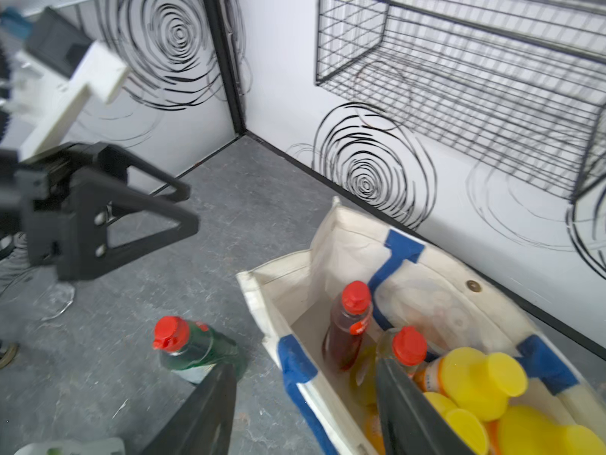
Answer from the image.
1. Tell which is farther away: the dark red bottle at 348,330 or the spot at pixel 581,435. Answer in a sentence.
Between the dark red bottle at 348,330 and the spot at pixel 581,435, the greater distance from the camera belongs to the dark red bottle at 348,330.
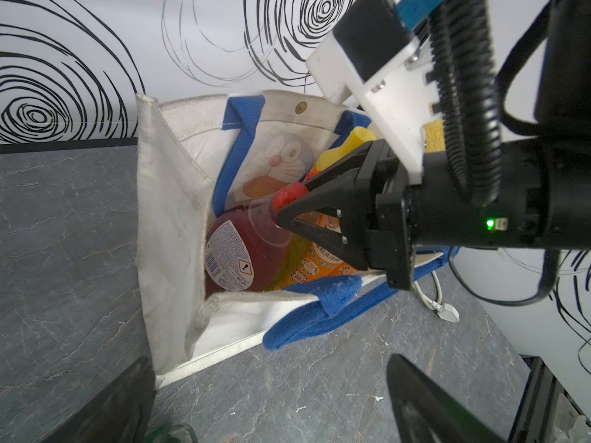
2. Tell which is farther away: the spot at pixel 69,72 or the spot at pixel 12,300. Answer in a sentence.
Between the spot at pixel 69,72 and the spot at pixel 12,300, the greater distance from the camera belongs to the spot at pixel 69,72.
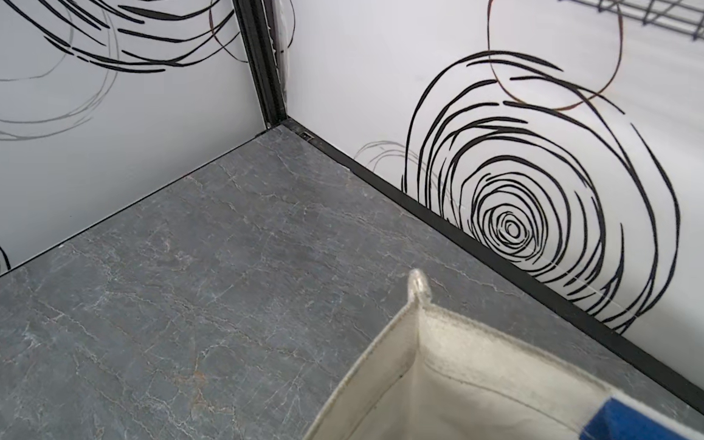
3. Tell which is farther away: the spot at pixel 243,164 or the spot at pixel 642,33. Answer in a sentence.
Between the spot at pixel 243,164 and the spot at pixel 642,33, the greater distance from the camera belongs to the spot at pixel 243,164.
